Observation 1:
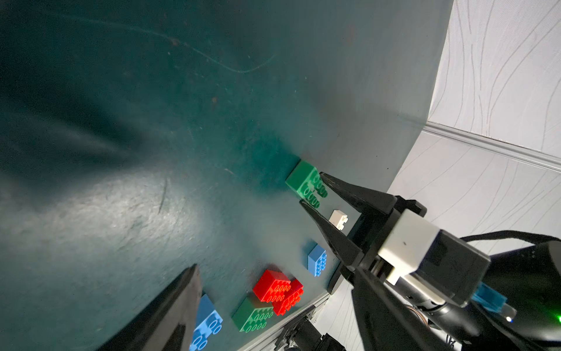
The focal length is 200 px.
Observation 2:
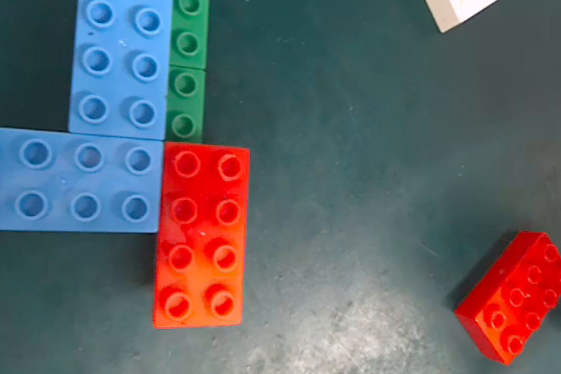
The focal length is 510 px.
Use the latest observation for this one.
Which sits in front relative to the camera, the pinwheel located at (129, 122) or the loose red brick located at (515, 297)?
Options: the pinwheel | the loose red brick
the pinwheel

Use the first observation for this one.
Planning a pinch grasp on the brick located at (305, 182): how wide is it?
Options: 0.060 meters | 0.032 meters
0.032 meters

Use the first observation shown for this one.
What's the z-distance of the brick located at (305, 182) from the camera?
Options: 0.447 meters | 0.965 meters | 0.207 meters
0.207 meters

